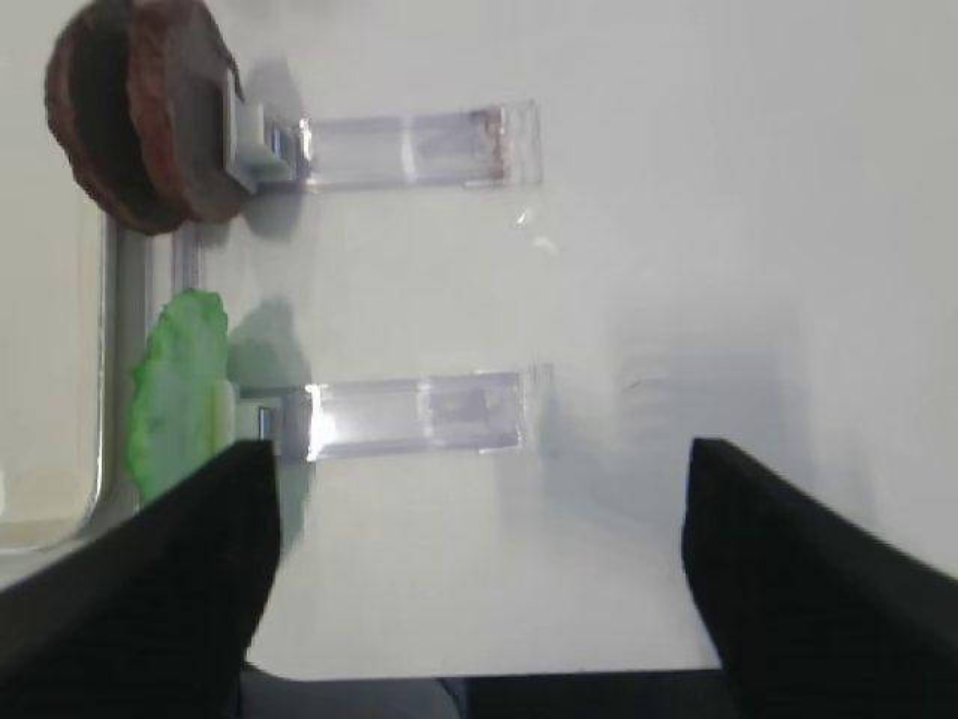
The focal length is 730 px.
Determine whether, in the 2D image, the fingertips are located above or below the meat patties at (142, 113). below
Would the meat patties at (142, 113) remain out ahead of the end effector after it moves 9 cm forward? yes
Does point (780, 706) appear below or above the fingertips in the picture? below
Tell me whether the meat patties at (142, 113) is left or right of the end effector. left
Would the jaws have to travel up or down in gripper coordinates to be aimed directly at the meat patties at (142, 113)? up
